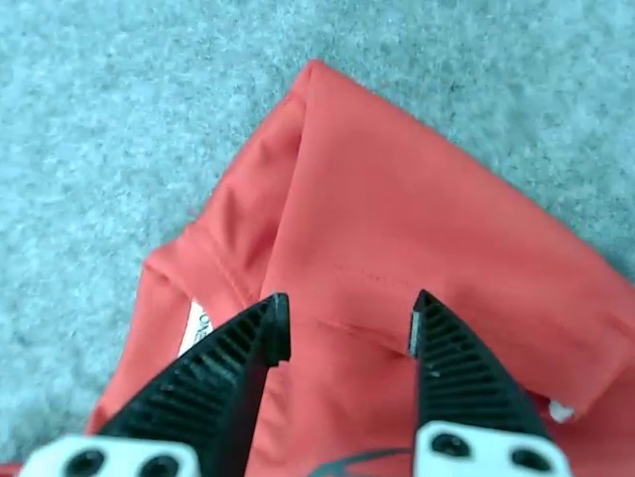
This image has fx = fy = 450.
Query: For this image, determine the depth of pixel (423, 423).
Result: Estimated at 0.083 meters.
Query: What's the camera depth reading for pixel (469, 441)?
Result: I'd estimate 0.075 meters.
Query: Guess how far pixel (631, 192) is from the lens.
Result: Around 0.168 meters.
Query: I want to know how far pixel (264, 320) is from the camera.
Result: Pixel (264, 320) sits about 0.119 meters away.
